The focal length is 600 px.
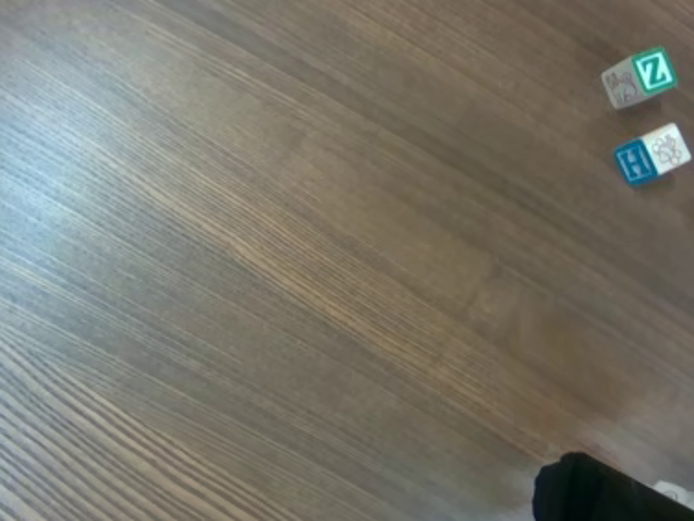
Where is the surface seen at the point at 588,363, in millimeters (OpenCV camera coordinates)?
(170, 74, 452)

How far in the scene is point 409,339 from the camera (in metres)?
0.419

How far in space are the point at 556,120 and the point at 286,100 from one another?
0.205 m

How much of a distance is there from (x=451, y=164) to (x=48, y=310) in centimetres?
29.4

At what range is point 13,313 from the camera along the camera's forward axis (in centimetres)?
35.1

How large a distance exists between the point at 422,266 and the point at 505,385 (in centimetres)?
10.1

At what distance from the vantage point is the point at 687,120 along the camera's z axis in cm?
50.3

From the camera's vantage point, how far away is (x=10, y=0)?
0.376 meters

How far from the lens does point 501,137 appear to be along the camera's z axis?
0.459 metres

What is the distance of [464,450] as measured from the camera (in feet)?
1.374

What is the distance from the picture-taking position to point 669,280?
1.573 feet

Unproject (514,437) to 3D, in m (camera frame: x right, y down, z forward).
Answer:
(0.114, 0.123, 0.430)

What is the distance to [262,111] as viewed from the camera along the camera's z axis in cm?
41.3

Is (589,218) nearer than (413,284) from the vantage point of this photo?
No

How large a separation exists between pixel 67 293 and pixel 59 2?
199 mm

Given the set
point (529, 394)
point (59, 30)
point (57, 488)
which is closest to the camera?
point (57, 488)

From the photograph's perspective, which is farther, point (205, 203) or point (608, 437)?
point (608, 437)

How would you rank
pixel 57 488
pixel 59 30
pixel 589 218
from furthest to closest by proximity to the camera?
1. pixel 589 218
2. pixel 59 30
3. pixel 57 488

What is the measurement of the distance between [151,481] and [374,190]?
0.244m

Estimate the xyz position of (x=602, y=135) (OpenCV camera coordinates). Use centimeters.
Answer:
(19.0, -9.4, 48.2)

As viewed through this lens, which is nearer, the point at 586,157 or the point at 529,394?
the point at 529,394

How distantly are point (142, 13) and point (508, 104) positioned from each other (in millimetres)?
272

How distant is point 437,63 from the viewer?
45.3 centimetres
